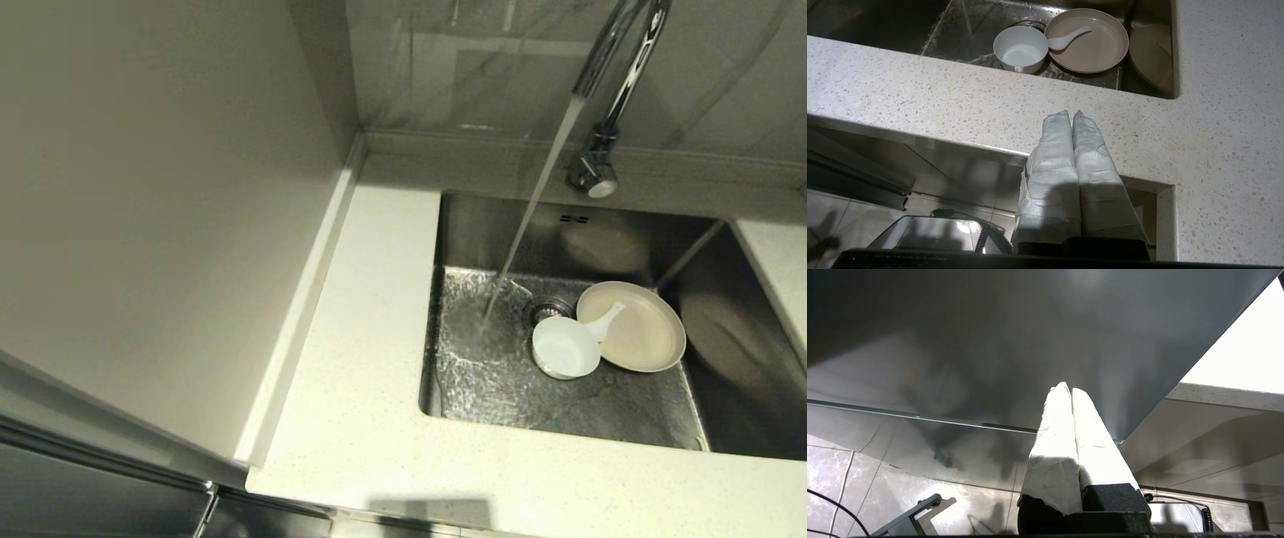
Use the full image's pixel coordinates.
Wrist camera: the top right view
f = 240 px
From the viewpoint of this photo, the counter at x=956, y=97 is 0.273 m away.
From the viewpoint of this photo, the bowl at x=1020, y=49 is 0.571 m away.
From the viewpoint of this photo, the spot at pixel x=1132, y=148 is 0.244 m away.
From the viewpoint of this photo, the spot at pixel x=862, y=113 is 0.260 m away.
